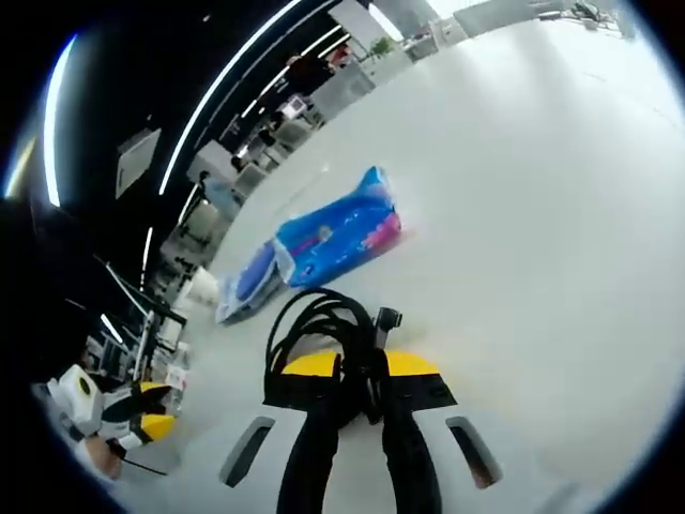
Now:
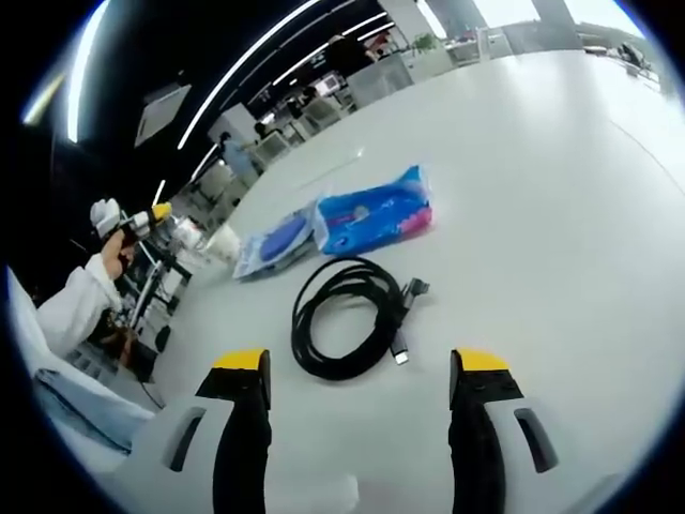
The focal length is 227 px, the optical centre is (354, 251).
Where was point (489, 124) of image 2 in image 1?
[454, 106]
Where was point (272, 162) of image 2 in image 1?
[251, 193]
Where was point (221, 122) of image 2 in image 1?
[197, 162]
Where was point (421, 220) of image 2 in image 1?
[388, 230]
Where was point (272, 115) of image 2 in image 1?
[246, 146]
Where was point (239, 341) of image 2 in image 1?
[227, 388]
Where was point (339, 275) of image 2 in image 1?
[308, 311]
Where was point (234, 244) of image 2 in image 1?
[213, 286]
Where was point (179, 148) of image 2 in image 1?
[160, 193]
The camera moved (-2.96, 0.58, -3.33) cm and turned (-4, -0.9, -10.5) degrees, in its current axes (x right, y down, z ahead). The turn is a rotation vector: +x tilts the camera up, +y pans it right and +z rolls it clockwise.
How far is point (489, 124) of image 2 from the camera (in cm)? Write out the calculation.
Same point in image 1: (454, 106)
Lens distortion: too large to triangulate
Depth ≈ 25.8 cm
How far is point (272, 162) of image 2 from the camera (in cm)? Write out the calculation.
Same point in image 1: (251, 193)
Lens distortion: too large to triangulate
Depth ≈ 286.4 cm
